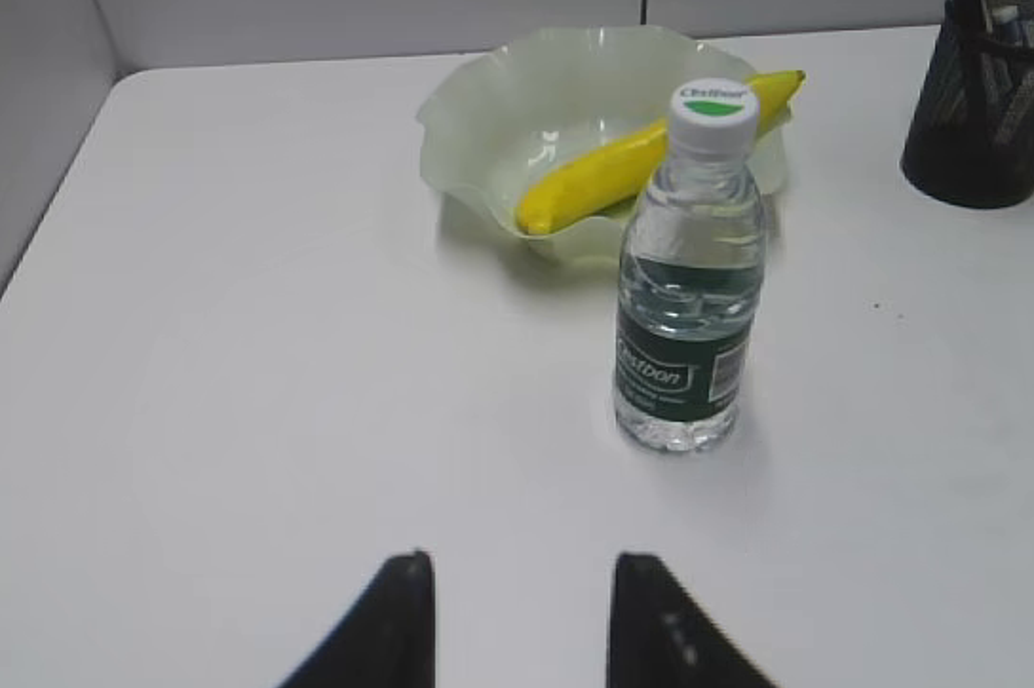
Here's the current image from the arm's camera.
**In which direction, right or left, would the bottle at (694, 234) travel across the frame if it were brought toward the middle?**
Left.

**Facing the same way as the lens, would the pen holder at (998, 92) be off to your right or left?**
Right.

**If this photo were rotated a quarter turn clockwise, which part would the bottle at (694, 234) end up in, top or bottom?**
Bottom.

